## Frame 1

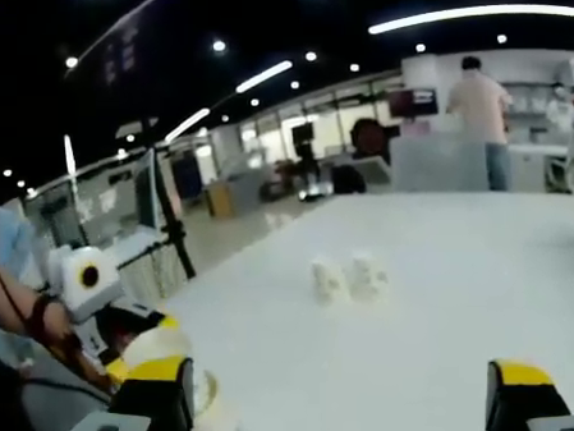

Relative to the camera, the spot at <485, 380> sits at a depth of 0.20 m.
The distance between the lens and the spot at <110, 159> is 5.48 m.
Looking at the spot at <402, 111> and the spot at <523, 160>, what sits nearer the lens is the spot at <523, 160>.
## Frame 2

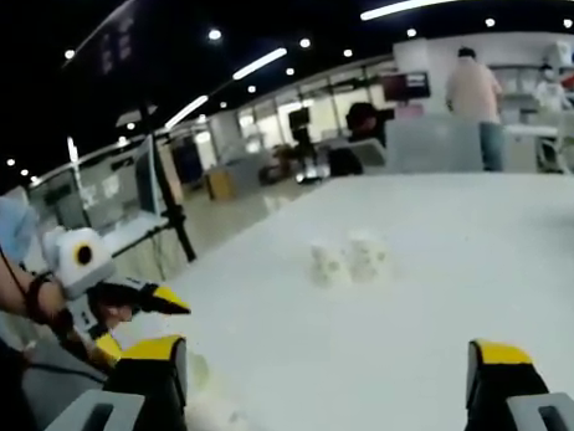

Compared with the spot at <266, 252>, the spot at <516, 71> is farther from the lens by 2.05 m.
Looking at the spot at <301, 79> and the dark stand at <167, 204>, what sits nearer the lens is the dark stand at <167, 204>.
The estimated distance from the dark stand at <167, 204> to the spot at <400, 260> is 0.74 m.
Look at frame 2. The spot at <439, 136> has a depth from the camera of 0.96 m.
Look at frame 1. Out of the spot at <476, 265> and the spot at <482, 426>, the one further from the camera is the spot at <476, 265>.
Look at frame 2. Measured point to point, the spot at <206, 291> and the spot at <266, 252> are 0.19 m apart.
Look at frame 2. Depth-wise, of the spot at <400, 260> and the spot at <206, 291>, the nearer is the spot at <400, 260>.
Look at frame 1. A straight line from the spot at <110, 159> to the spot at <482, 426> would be 7.18 m long.
